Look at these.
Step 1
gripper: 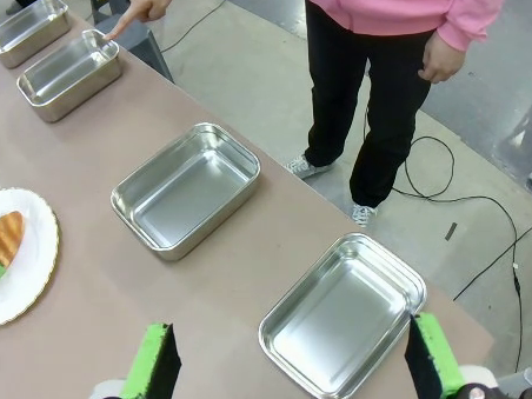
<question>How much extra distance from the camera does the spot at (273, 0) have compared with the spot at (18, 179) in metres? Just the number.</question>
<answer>1.64</answer>
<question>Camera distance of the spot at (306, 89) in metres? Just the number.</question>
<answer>1.89</answer>
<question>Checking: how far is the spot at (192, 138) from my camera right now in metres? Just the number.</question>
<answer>0.59</answer>
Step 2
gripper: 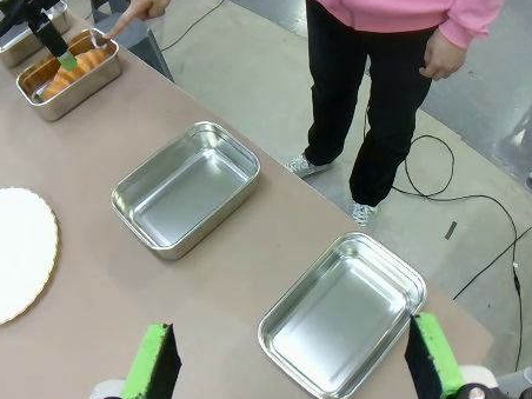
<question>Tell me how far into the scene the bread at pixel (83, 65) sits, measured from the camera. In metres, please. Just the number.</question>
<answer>0.70</answer>
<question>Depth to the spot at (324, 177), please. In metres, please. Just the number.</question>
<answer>1.62</answer>
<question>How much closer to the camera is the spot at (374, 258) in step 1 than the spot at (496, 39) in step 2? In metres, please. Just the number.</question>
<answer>1.57</answer>
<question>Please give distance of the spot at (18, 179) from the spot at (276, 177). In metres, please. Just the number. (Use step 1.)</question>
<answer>0.43</answer>
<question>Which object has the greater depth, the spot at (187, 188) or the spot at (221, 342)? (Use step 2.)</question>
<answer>spot at (187, 188)</answer>
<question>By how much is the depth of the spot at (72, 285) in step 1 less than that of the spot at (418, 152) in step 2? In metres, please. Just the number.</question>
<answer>1.14</answer>
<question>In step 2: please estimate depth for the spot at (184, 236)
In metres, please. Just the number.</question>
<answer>0.51</answer>
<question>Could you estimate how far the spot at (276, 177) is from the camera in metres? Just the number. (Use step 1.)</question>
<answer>0.61</answer>
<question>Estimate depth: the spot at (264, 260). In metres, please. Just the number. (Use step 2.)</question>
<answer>0.55</answer>
